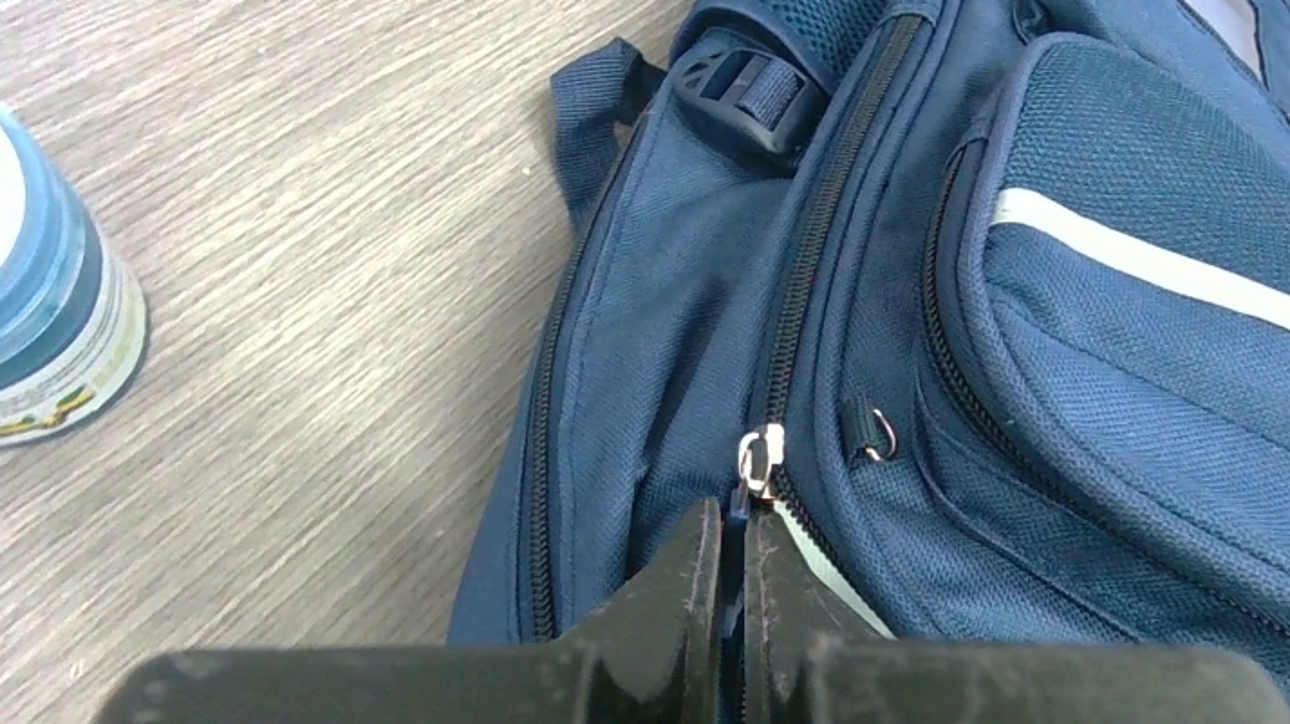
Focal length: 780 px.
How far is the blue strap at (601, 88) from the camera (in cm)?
26.5
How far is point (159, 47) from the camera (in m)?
0.223
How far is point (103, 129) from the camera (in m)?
0.213
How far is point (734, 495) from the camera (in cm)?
14.1
